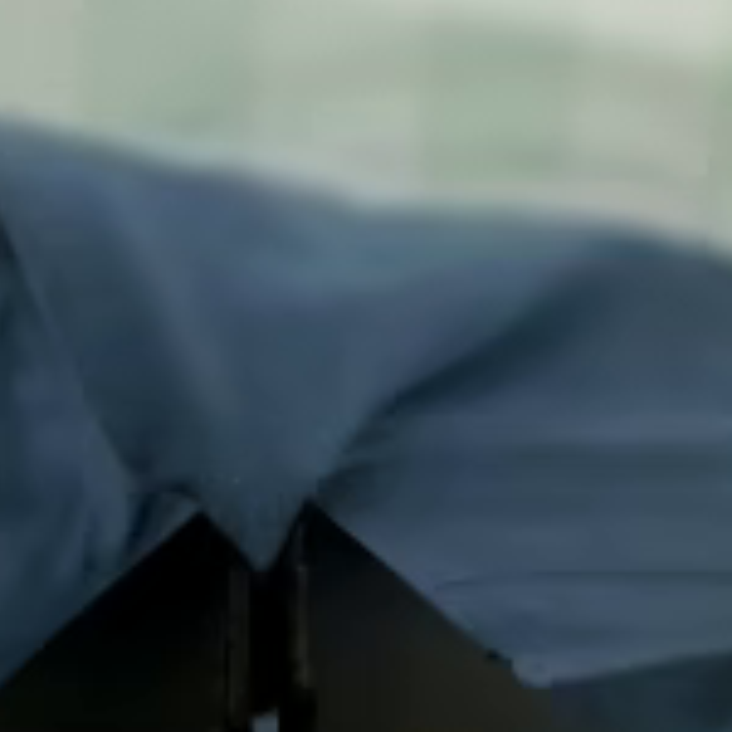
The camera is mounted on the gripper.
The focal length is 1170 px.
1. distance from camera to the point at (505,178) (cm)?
28.5cm
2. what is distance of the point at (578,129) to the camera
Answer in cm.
28.9cm
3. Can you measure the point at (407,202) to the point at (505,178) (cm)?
2.6cm
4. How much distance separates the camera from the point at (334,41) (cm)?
26.6cm
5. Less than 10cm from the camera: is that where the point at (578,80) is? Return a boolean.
False
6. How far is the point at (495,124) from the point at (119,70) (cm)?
9.0cm
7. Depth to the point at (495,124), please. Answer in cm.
28.2cm
